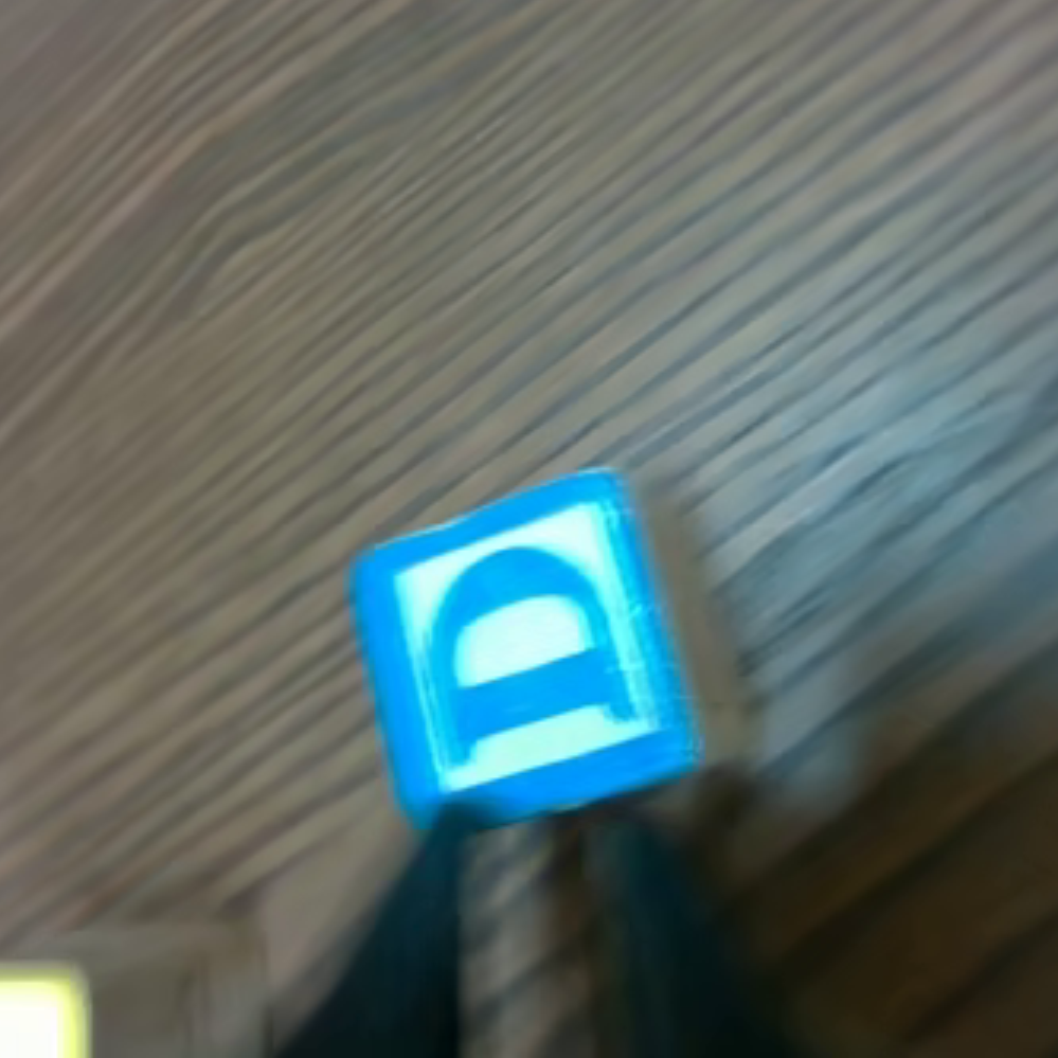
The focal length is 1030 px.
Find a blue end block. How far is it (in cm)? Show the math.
Position in the image: (525, 675)
Opposite edges: (480, 510), (561, 807)
Apparent span = sqrt((561 - 480)^2 + (807 - 510)^2) = 308 px
Actual span: about 3.0 cm
Distance = focal length * actual span / apparent span = 1030 * 3.0 / 308 = 10.0 cm
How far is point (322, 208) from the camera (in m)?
0.154
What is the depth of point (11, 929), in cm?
14.8
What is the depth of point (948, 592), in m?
0.116
